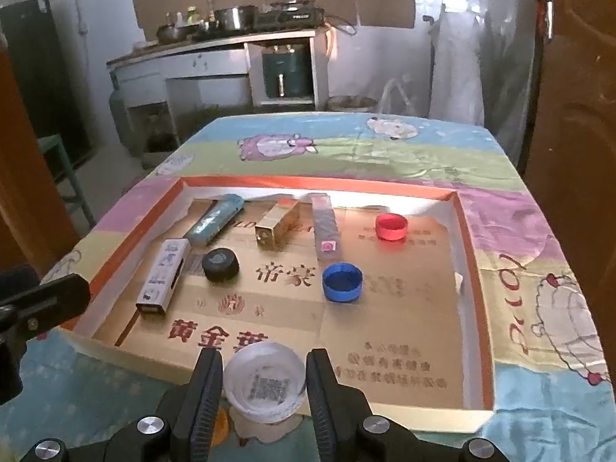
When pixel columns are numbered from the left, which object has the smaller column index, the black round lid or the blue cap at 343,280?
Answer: the black round lid
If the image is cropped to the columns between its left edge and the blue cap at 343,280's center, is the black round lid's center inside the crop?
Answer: yes
